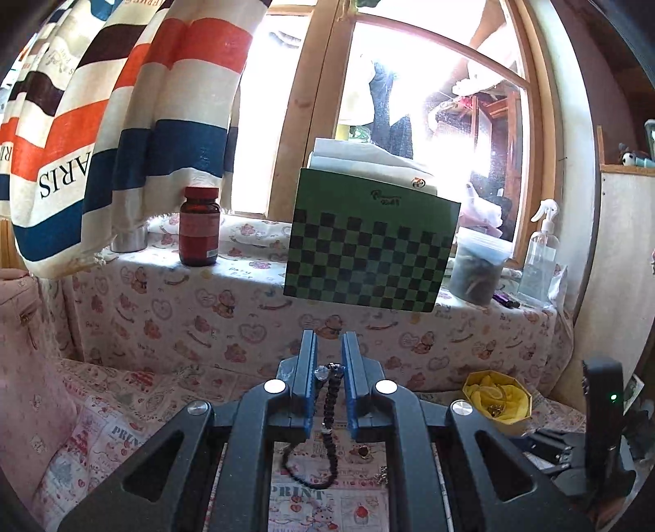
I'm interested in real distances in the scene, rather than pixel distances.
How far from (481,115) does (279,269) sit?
3.954 feet

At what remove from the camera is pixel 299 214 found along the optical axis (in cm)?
23.8

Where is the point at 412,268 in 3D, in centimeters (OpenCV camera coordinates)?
(9.3, -0.6, 25.9)

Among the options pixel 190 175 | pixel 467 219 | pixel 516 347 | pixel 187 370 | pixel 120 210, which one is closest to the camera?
pixel 120 210

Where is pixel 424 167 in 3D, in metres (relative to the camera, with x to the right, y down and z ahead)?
(0.121, -0.129, 0.271)

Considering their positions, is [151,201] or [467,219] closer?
[151,201]

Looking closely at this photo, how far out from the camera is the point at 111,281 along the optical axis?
272 mm

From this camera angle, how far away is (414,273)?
262 mm

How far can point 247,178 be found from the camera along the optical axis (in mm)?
436

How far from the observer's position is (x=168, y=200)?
250 mm

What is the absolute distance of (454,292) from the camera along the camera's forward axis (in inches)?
14.04

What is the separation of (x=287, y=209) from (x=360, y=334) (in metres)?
0.24

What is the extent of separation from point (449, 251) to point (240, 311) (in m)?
0.26

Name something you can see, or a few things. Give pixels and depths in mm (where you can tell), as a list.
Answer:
- brown pill bottle (199, 225): 283 mm
- yellow-lined octagonal box (498, 395): 278 mm
- spray bottle (540, 253): 351 mm
- printed bedspread (102, 429)
- black beaded bracelet (329, 408)
- bear-print cloth (204, 310): 292 mm

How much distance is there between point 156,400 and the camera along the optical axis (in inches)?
9.10

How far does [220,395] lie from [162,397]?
7.9 centimetres

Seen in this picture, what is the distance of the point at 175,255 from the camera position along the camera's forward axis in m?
0.32

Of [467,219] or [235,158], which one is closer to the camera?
[235,158]
